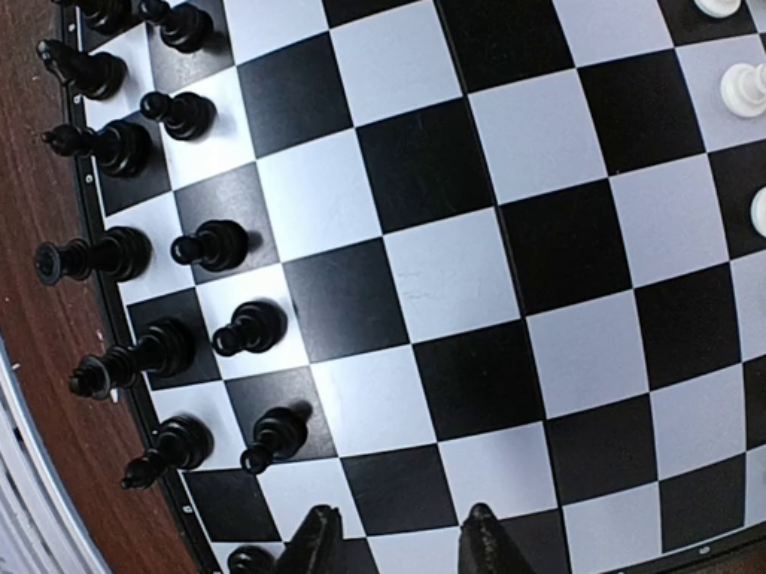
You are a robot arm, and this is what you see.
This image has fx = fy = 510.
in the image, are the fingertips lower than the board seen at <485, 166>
Yes.
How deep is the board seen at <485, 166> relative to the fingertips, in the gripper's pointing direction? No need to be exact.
3 in.
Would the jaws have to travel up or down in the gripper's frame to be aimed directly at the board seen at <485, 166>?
Up.
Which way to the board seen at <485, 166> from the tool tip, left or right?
Right.
